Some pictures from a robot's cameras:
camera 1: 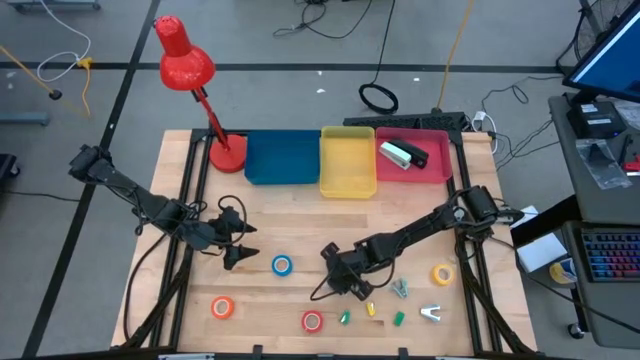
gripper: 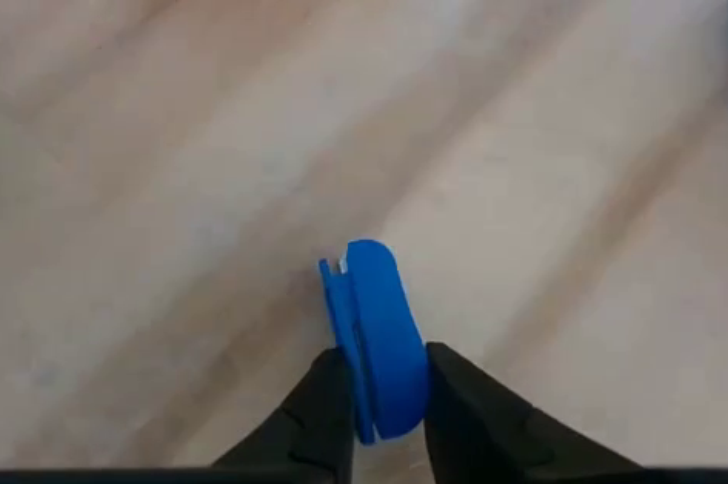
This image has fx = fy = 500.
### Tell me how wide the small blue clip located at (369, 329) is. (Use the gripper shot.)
0.016 m

